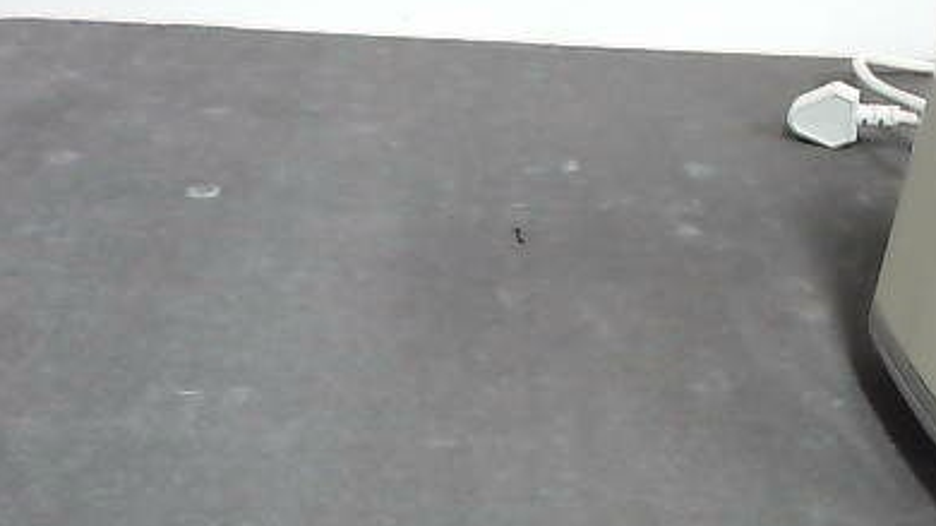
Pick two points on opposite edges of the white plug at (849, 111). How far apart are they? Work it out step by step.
Real size ≈ 3.1 cm
Edges: (841, 82), (857, 137)
Apparent size = √((857 - 841)² + (137 - 82)²) = 57 px
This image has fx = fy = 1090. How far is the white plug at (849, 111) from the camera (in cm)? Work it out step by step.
Distance = focal length · real size / apparent size = 1090 · 3.1 / 57 = 59.3 cm
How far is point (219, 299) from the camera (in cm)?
41.3
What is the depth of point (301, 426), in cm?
35.1
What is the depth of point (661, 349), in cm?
40.5
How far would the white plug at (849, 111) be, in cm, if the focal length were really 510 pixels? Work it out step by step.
Distance = focal length · real size / apparent size = 510 · 3.1 / 57 = 27.7 cm
